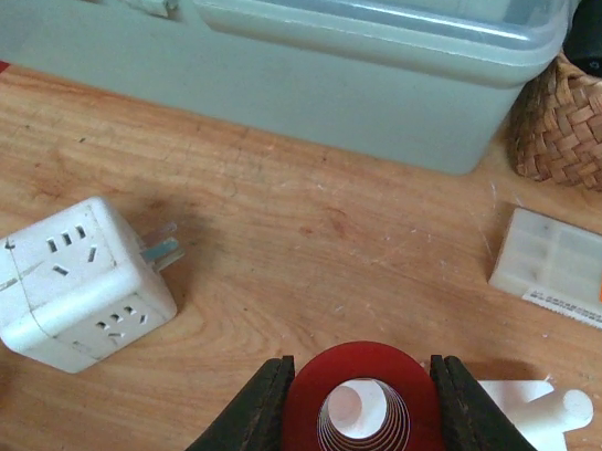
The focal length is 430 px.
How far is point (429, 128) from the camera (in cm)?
24.0
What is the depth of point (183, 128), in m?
0.302
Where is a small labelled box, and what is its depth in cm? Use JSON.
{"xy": [585, 283], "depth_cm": 22.9}
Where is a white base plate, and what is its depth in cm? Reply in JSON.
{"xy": [541, 416], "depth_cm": 15.5}
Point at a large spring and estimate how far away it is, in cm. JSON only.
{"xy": [365, 360], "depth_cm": 8.6}
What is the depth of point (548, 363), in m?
0.225
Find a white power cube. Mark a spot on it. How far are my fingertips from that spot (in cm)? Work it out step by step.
Where the fingertips would meet: at (364, 379), depth ≈ 9.5 cm
White power cube: at (77, 283), depth ≈ 18.2 cm
Ahead = object depth - fingertip depth = 18.2 - 9.5 = 8.7 cm
Right of the fingertips ≈ -12.1 cm
Down from the fingertips ≈ -1.0 cm
Total distance = sqrt(ahead^2 + right^2 + down^2) = sqrt(8.7^2 + (-12.1)^2 + (-1.0)^2) = 14.9 cm
